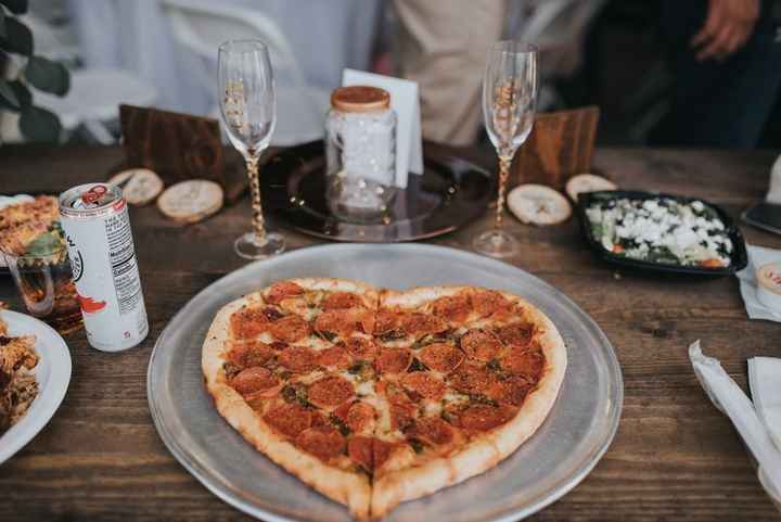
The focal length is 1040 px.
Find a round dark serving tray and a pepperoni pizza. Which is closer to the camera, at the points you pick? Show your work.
Round dark serving tray: at (406, 213), depth ~ 125.4 cm
Pepperoni pizza: at (382, 382), depth ~ 98.4 cm
Compare the depths: 98.4 < 125.4
Closer to the camera: pepperoni pizza
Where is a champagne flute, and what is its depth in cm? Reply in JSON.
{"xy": [251, 127], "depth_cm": 112.5}
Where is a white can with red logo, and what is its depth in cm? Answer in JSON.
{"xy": [103, 266], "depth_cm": 95.5}
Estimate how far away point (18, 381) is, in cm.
95.8
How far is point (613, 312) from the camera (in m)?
1.11
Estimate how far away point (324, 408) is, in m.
0.95
